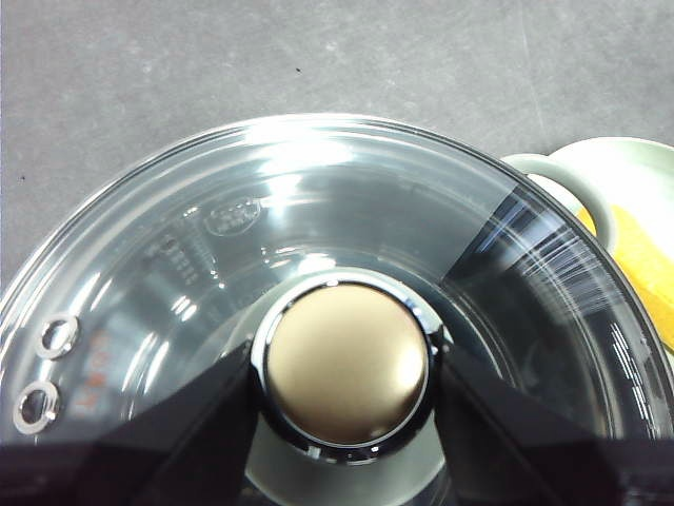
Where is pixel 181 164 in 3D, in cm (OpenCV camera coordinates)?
(-7.0, -3.8, 20.4)

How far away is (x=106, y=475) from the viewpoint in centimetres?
5.9

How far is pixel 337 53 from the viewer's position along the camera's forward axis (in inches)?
16.79

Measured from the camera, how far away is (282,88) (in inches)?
15.95

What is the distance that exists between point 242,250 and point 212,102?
220mm

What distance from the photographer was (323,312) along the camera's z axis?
0.11 meters

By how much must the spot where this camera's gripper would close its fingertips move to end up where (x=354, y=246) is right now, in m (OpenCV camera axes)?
(0.003, -0.033, 0.100)

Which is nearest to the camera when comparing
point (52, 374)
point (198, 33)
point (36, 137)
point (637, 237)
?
point (52, 374)

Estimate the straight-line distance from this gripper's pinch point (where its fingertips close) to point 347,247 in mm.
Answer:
105

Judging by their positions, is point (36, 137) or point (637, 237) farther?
point (36, 137)

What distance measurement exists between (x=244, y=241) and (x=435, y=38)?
1.045 ft

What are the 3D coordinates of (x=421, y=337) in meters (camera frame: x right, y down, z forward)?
(0.017, 0.019, 0.108)

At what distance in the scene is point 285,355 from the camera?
0.341 ft

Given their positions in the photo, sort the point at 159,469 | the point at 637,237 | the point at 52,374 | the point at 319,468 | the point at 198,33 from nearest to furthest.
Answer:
1. the point at 159,469
2. the point at 319,468
3. the point at 52,374
4. the point at 637,237
5. the point at 198,33

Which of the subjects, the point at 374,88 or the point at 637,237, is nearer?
the point at 637,237

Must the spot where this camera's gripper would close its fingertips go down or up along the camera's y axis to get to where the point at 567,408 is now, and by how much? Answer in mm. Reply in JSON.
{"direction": "down", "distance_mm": 33}

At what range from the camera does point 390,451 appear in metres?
0.10

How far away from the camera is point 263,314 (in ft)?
0.42

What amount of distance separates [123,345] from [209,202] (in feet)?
0.23

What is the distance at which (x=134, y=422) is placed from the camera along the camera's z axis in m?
0.09

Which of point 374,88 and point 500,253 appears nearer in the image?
point 500,253

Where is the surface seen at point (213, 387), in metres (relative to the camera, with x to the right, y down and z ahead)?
(-0.027, 0.028, 0.099)

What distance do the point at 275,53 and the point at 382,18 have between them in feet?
0.36

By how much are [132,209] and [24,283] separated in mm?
47

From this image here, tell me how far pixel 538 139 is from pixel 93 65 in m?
0.38

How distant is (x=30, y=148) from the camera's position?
0.37m

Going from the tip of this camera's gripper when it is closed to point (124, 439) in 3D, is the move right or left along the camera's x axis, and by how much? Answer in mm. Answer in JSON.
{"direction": "left", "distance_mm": 37}
